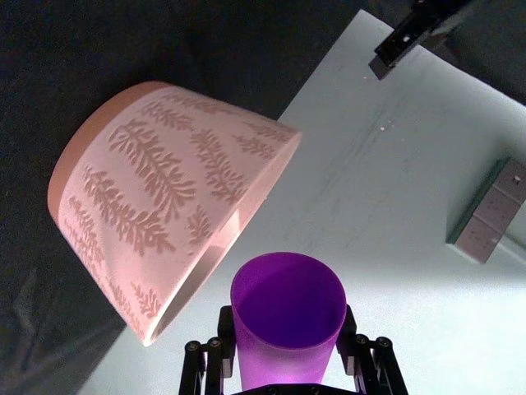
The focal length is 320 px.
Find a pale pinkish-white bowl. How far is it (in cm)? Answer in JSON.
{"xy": [161, 178], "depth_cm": 11.9}
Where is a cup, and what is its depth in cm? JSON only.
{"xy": [289, 304], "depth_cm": 16.6}
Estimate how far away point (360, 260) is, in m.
0.795
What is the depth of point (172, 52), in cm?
15.9
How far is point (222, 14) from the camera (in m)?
0.178
